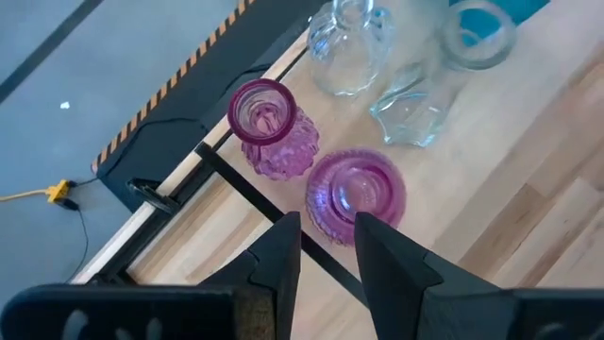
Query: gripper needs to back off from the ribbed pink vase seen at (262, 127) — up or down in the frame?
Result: Down.
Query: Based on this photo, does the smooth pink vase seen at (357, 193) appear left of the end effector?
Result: No.
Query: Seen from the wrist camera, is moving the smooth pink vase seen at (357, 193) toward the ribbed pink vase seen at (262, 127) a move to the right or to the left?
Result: Left.
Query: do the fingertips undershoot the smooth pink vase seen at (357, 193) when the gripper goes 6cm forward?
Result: No.
